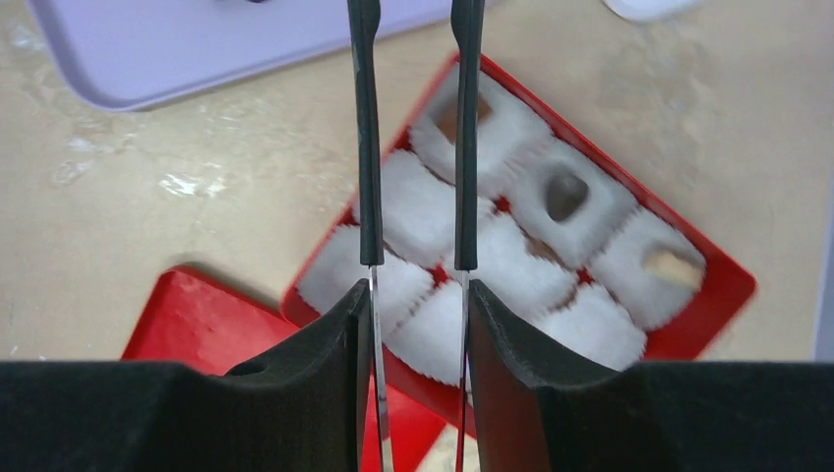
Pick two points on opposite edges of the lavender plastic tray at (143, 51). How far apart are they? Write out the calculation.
Real size ≈ 17.0 cm
Edges: (52, 55), (316, 55)
Size in pixels = 316 − 52 = 264 px
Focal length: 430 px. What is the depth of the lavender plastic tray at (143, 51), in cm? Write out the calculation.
Depth = focal length × real size ÷ size in pixels = 430 × 17.0 ÷ 264 = 27.7 cm
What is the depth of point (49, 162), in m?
0.300
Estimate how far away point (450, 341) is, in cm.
32.5
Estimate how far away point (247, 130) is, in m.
0.300
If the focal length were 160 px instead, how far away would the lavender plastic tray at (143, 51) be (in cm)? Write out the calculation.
Depth = focal length × real size ÷ size in pixels = 160 × 17.0 ÷ 264 = 10.3 cm
